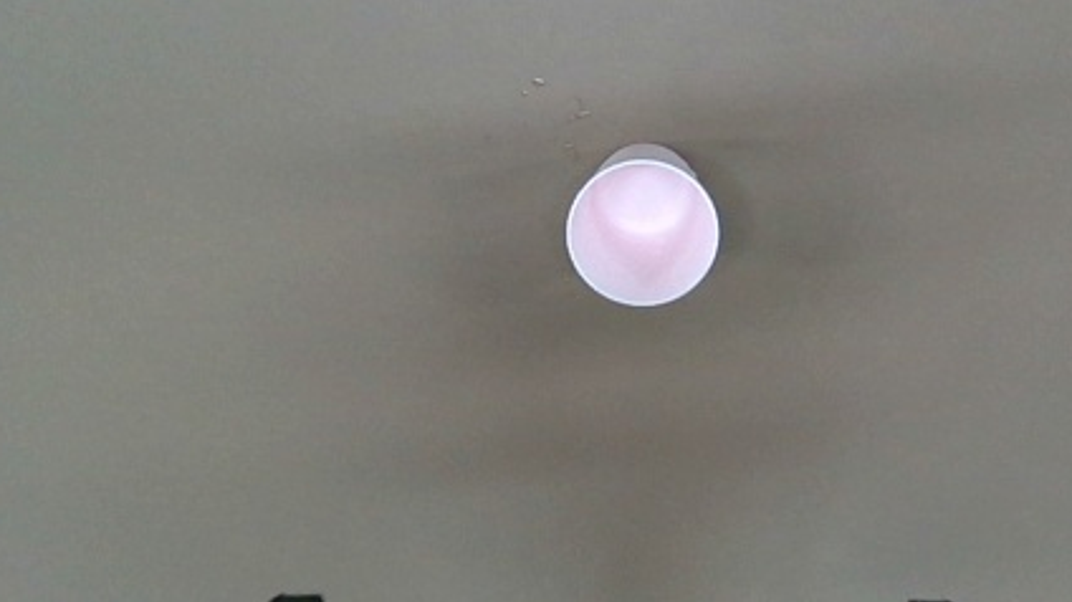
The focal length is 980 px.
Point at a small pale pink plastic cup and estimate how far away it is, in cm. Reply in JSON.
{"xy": [643, 221], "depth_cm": 53.7}
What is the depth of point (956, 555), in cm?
65.9
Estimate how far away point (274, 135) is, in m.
0.548
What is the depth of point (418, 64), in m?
0.537
